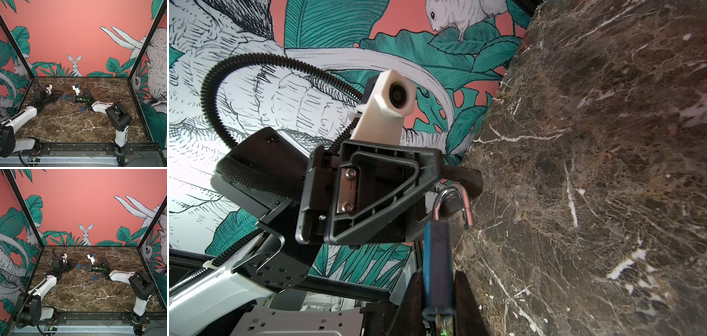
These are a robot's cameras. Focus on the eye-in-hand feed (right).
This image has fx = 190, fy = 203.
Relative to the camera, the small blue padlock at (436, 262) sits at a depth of 8.0 cm.
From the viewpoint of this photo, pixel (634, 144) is 20.0 cm away.
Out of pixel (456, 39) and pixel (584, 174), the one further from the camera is pixel (456, 39).
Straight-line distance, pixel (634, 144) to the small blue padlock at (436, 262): 25.2 cm.
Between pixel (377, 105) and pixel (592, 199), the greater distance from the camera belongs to pixel (592, 199).
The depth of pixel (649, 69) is 21.3 cm.
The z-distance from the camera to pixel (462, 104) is 57.3 cm.
